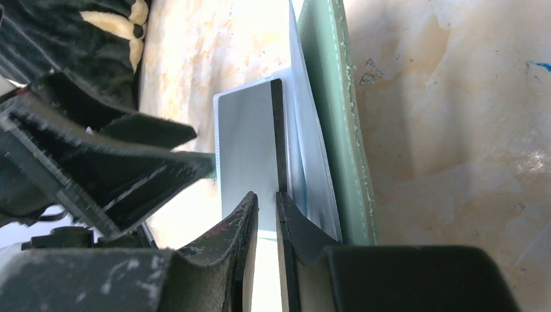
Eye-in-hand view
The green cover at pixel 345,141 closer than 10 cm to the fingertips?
Yes.

